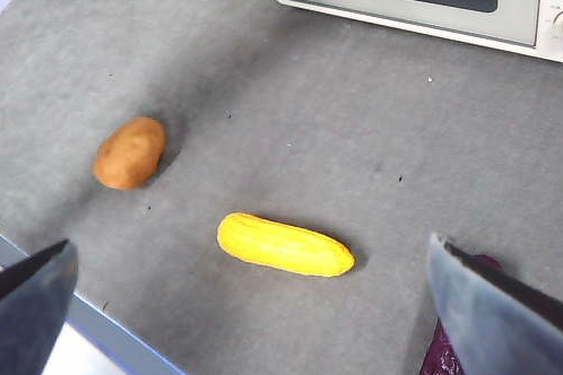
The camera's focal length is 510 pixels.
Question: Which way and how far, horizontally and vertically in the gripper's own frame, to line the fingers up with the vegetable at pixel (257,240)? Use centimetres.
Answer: left by 0.2; down by 17.3

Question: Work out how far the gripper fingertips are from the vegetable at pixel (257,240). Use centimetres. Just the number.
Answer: 34.0

